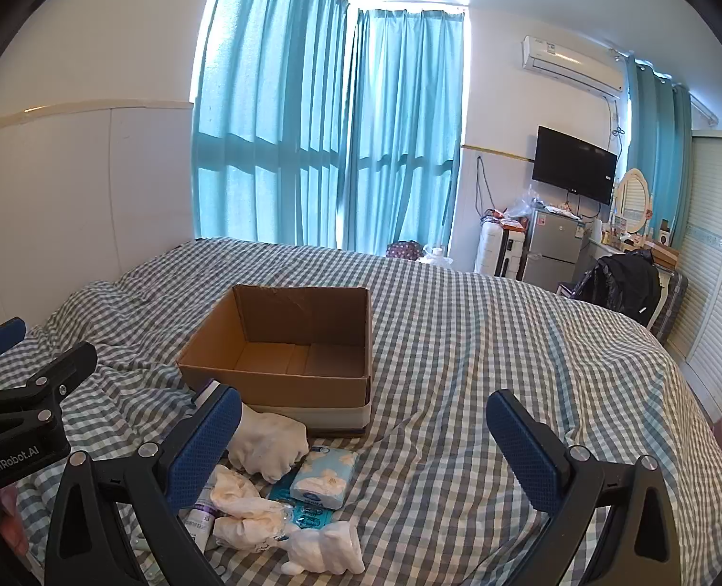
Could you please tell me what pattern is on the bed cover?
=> A checked pattern
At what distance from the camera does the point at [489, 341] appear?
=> 47.8 centimetres.
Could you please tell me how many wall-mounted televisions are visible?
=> One
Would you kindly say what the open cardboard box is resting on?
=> The bed
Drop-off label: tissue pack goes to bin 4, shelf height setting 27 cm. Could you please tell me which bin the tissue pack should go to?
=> The tissue pack should go to bin 4.
